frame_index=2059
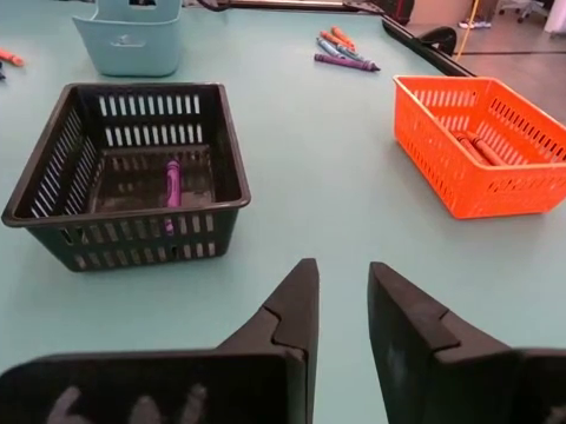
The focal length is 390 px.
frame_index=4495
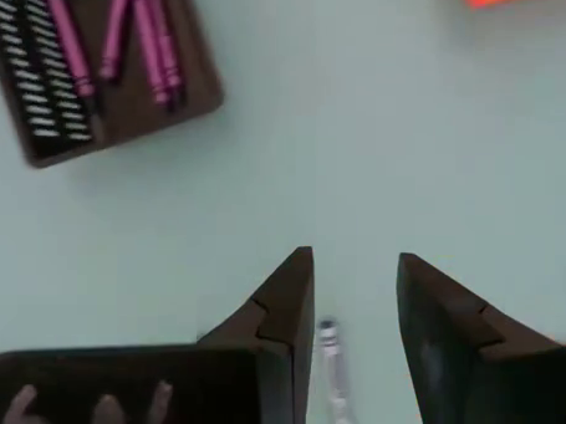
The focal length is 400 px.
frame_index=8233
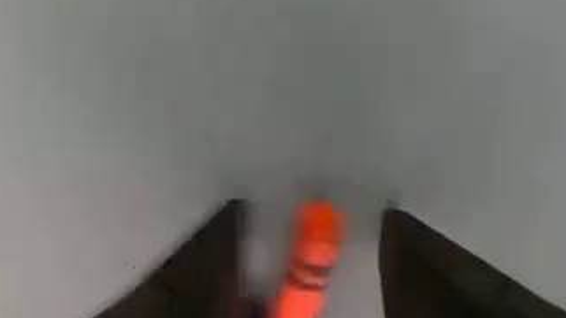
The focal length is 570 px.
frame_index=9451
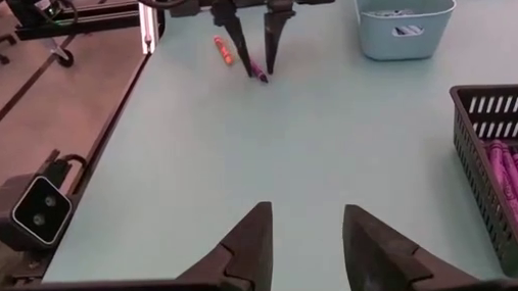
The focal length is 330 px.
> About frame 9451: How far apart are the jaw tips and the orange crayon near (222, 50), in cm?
It measures 40.7 centimetres.
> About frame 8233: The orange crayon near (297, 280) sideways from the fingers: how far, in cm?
For the orange crayon near (297, 280): 0.2 centimetres to the left.
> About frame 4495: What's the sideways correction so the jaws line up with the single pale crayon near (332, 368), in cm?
Something like 0.4 centimetres to the left.
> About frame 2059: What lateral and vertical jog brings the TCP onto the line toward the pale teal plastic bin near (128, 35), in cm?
Roughly 19.5 centimetres to the left and 9.0 centimetres up.
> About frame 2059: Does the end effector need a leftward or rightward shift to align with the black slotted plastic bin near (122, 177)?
left
